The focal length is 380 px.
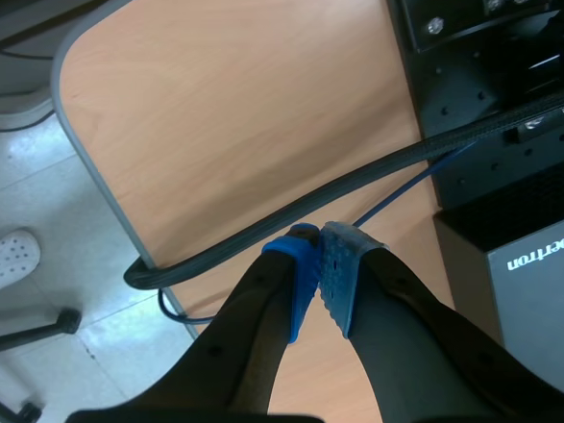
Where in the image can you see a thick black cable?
(292, 209)

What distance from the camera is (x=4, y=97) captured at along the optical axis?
2.907 ft

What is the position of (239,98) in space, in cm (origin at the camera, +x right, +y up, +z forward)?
(-3.1, 8.2, 27.8)

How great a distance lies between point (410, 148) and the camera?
272 mm

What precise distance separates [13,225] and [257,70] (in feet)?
3.33

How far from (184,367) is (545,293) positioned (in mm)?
299

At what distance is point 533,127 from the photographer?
0.956ft

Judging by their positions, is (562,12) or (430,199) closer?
(562,12)

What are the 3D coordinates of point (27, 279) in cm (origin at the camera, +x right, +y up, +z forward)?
(-71.7, -19.1, 105.5)

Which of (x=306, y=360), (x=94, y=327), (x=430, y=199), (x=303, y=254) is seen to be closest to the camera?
(x=303, y=254)

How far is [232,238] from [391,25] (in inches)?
7.67

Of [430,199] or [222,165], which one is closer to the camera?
[222,165]

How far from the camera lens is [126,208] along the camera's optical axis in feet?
0.96

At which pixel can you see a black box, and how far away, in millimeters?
(542, 286), 270 millimeters

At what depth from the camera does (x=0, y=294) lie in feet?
3.48

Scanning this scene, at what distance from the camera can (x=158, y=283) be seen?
0.993 feet

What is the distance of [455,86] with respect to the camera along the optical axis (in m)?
0.29

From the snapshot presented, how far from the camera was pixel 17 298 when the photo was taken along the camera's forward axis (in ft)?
3.51

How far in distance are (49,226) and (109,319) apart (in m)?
0.33
